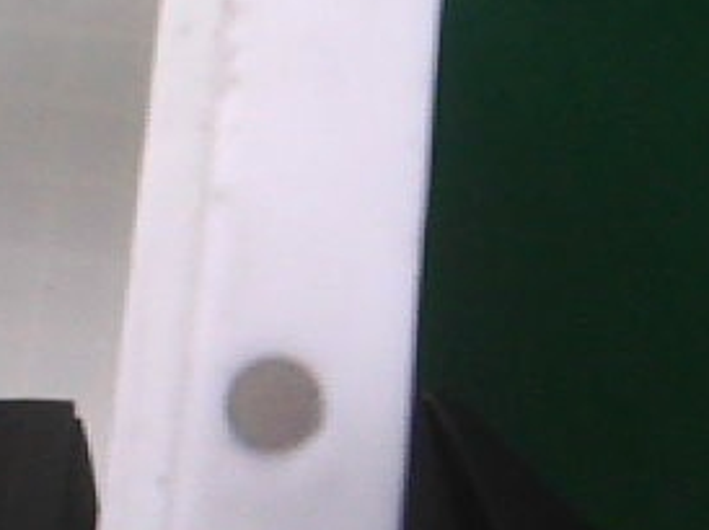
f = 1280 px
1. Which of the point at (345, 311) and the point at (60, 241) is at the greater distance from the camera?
The point at (60, 241)
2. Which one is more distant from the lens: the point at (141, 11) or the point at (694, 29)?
The point at (694, 29)
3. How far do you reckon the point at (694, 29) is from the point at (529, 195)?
69 mm
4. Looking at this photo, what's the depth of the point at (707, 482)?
364 mm
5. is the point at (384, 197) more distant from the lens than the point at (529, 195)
No
